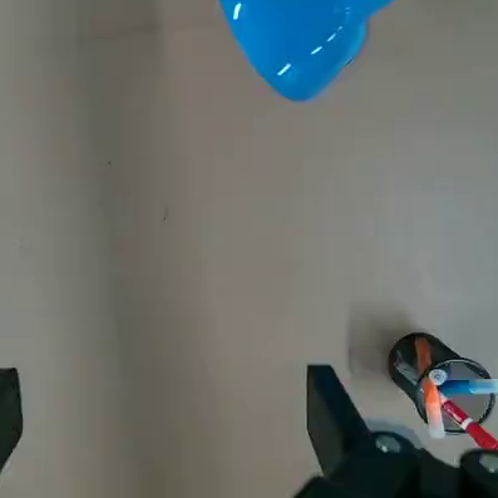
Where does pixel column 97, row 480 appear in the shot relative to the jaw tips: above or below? below
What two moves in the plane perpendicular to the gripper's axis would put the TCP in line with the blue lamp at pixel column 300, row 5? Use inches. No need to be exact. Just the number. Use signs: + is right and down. (3, -6)
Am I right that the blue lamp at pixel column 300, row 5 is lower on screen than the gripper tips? no
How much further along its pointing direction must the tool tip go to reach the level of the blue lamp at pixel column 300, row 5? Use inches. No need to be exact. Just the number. 7
